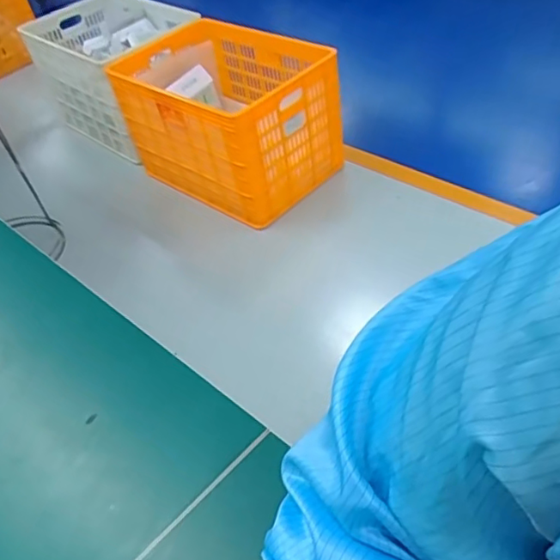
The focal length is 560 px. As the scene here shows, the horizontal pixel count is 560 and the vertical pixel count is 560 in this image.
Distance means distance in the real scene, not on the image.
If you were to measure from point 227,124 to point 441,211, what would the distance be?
0.642 meters

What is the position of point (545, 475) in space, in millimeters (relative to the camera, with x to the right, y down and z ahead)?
(87, 64, 179)

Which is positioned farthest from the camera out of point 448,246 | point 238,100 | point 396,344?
point 238,100

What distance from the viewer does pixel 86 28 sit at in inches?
89.90

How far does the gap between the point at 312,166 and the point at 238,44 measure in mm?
470

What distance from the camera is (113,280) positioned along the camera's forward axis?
5.841ft

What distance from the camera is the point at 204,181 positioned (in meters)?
1.715

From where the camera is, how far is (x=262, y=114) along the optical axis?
1510 millimetres

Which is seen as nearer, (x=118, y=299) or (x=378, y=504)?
(x=378, y=504)

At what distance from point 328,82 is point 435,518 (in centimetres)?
148.7

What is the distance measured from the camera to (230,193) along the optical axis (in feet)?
5.390

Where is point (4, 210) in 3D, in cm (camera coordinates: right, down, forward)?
(-84.0, -21.0, 177.5)

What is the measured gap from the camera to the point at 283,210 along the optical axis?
1722mm

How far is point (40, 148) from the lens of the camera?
8.530 feet

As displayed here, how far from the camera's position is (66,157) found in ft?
8.436

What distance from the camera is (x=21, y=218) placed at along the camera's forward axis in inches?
70.54

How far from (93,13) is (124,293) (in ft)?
3.940

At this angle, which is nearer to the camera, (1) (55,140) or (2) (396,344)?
(2) (396,344)

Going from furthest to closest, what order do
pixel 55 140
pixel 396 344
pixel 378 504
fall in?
1. pixel 55 140
2. pixel 396 344
3. pixel 378 504

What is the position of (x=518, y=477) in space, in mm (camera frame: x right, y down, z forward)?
(80, 66, 183)

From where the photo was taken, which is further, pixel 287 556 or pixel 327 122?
pixel 327 122

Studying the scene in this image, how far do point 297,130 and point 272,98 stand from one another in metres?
0.125

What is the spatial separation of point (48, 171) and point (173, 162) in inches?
39.80
